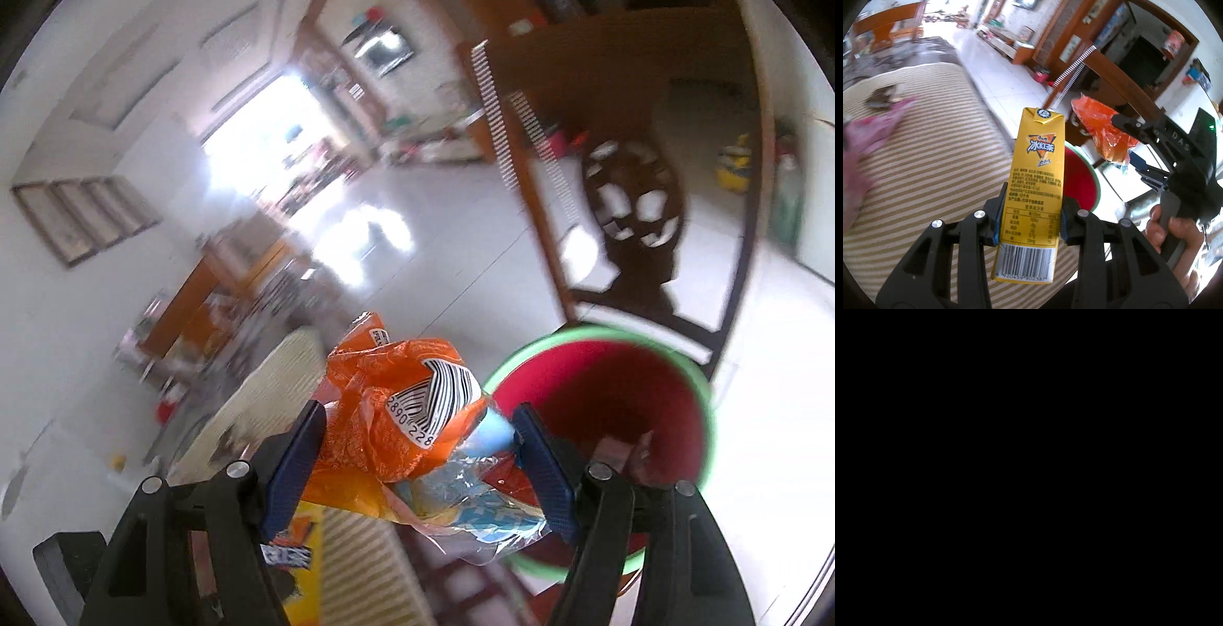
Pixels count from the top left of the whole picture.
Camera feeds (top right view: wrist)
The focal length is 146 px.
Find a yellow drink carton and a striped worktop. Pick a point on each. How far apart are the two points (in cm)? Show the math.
Yellow drink carton: at (1036, 170), depth ≈ 9.4 cm
Striped worktop: at (926, 147), depth ≈ 16.2 cm
Difference in the image plane ≈ 14.7 cm
Depth difference = 16.2 - 9.4 = 6.8 cm
Straight-line distance = √(difference in the image plane² + depth difference²) = √(14.7² + 6.8²) = 16.2 cm
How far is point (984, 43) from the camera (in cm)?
251.8
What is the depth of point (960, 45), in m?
2.090
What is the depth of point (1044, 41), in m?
2.002
